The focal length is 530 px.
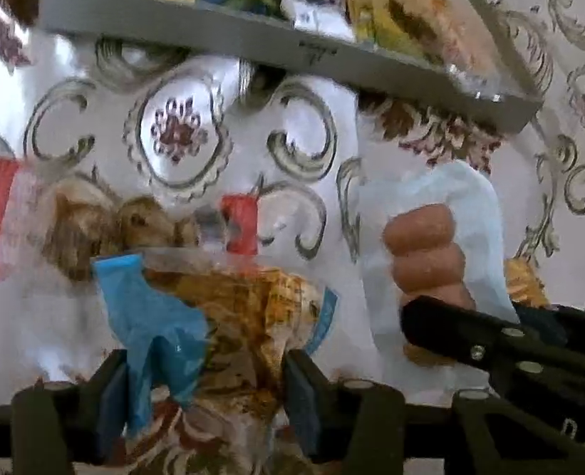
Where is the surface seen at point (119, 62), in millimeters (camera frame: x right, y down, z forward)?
(-104, -109, 300)

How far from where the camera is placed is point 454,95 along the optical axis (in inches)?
13.38

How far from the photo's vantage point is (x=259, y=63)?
32.4 centimetres

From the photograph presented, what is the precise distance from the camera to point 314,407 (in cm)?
10.8

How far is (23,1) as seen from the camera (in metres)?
0.266

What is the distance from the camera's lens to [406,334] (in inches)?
7.66

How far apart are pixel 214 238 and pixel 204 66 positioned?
11.7cm

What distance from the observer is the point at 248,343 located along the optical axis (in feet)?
0.514

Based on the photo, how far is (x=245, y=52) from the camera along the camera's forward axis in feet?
0.992

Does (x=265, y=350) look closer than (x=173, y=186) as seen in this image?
Yes

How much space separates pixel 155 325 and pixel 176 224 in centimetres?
10.6

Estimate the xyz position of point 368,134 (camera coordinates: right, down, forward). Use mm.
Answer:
(49, -65, 331)

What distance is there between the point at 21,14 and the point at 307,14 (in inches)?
6.82

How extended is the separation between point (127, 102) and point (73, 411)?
0.225 m

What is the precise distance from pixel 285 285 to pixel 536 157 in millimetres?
289

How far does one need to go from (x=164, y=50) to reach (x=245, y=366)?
22.6cm

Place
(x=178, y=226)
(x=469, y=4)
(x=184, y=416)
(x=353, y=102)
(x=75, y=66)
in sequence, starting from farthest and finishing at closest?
(x=469, y=4) → (x=353, y=102) → (x=75, y=66) → (x=178, y=226) → (x=184, y=416)

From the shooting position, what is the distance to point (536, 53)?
0.427 meters

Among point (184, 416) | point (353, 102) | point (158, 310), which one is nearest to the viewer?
point (158, 310)

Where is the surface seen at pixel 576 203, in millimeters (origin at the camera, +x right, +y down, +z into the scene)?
(229, -26, 379)

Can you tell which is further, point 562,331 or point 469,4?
point 469,4

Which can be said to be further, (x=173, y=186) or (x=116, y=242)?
(x=173, y=186)

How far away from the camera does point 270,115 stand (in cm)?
30.2
